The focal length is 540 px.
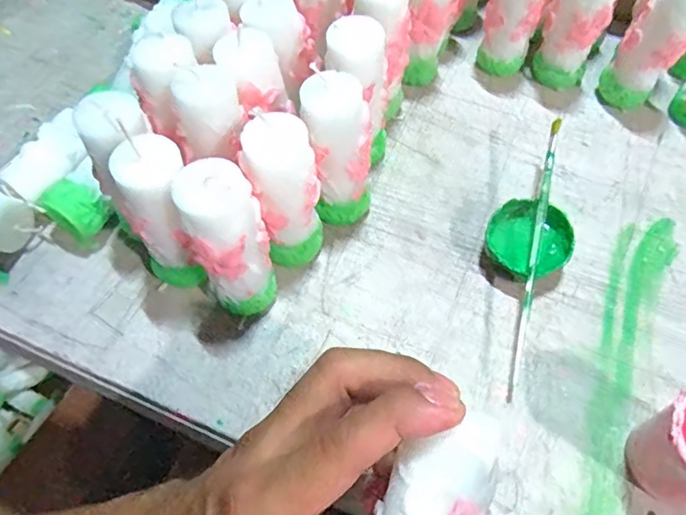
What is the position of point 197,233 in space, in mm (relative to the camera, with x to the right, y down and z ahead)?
(-75, -12, 275)

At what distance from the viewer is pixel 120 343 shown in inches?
13.39

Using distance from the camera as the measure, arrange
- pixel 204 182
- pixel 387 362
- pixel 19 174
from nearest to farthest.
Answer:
pixel 387 362 < pixel 204 182 < pixel 19 174

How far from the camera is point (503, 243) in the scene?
35.5 centimetres

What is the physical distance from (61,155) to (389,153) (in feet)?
0.778

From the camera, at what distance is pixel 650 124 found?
43.4 cm

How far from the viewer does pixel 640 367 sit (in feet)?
1.071

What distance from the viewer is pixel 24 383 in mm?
1050

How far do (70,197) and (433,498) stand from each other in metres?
0.301

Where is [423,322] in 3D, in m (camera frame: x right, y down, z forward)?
(0.052, 0.042, 0.346)

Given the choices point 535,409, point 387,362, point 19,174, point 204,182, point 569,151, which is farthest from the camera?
point 569,151

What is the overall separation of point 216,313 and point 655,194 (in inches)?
12.83

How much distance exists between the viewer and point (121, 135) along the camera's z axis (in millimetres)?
285

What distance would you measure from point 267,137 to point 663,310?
273 mm

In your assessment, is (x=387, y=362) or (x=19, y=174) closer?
(x=387, y=362)

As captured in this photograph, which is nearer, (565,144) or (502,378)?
(502,378)

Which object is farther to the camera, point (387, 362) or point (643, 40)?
point (643, 40)

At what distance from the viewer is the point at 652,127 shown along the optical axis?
1.419ft

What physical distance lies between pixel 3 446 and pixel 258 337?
0.973 m

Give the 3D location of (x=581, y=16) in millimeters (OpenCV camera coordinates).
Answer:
(177, -178, 396)

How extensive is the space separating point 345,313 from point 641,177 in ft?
0.819

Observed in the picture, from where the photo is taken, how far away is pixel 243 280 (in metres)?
0.315

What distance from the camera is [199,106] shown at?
0.314 metres
